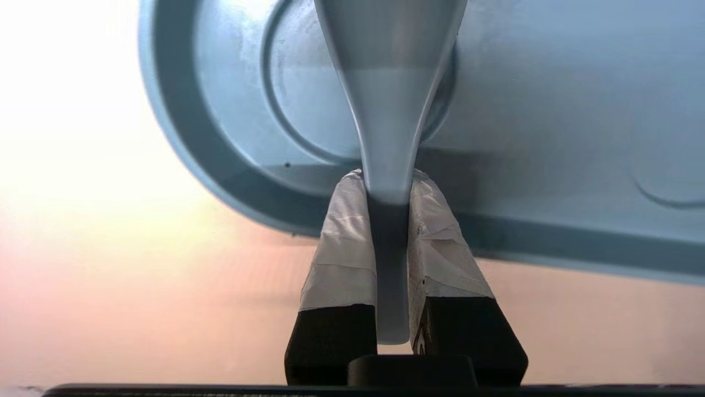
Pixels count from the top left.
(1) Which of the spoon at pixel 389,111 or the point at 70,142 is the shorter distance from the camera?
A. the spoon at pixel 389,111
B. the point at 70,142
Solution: A
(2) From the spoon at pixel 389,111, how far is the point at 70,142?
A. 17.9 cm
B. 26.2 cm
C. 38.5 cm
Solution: A
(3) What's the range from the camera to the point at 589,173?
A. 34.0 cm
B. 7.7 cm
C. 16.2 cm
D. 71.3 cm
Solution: C
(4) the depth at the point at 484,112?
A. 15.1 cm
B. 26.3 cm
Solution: A
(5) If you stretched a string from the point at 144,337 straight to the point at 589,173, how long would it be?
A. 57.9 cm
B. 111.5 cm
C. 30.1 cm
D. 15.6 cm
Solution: C
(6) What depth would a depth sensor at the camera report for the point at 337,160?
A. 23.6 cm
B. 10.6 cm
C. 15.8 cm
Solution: C
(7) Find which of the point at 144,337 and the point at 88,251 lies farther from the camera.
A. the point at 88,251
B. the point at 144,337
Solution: B
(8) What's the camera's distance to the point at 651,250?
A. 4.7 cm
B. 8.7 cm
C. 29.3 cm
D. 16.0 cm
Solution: D
